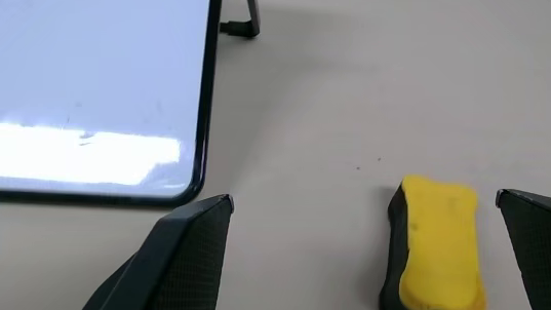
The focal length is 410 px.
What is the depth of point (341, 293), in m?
0.163
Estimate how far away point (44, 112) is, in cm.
17.1
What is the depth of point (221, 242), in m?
0.095
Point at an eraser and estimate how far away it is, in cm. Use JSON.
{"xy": [434, 253], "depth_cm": 16.2}
